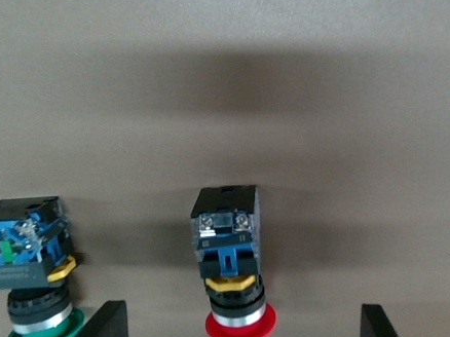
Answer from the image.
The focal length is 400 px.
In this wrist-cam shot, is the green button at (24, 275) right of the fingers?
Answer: nope
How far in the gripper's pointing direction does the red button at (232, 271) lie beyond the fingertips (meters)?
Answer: Close to 0.027 m.
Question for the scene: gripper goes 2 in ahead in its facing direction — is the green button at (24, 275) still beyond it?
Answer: nope
